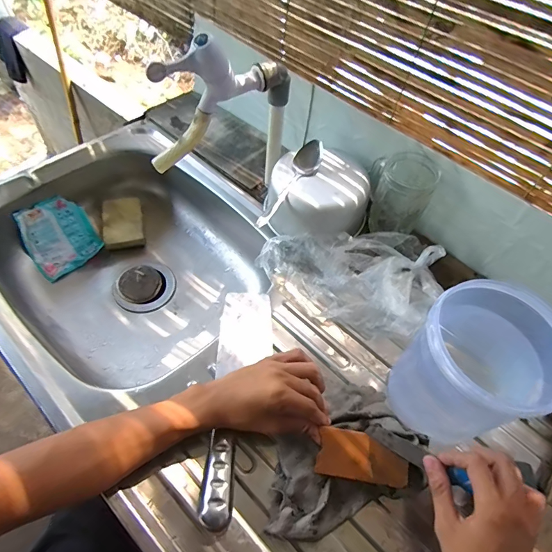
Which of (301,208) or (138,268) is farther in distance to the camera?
(138,268)

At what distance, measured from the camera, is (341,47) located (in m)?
0.700

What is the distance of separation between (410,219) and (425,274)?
0.271ft

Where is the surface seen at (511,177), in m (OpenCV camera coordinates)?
(0.378, -0.158, 0.622)

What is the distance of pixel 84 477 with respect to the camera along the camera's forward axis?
1.214ft

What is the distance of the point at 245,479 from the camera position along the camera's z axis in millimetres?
427

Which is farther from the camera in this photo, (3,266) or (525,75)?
(3,266)

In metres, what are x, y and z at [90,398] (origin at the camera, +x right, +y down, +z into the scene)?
(-0.221, 0.145, 0.462)

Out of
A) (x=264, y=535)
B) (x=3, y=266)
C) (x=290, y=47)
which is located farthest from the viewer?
(x=290, y=47)

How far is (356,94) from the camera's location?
748 millimetres

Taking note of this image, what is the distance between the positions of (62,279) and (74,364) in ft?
0.582

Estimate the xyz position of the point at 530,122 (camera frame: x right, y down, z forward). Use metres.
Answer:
(0.368, -0.222, 0.562)

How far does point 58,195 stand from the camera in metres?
0.685

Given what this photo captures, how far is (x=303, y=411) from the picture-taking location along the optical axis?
1.335 ft

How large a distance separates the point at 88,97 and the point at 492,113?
3.707ft

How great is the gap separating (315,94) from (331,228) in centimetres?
23.0

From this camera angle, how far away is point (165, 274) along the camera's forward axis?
709 mm

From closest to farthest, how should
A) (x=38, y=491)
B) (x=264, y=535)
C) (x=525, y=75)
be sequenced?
1. (x=38, y=491)
2. (x=264, y=535)
3. (x=525, y=75)

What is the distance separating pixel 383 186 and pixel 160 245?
436 mm

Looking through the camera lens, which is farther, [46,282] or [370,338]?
[46,282]

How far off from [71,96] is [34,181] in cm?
74.1

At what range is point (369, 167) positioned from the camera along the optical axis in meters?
0.606

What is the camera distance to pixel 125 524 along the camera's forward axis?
39.6cm
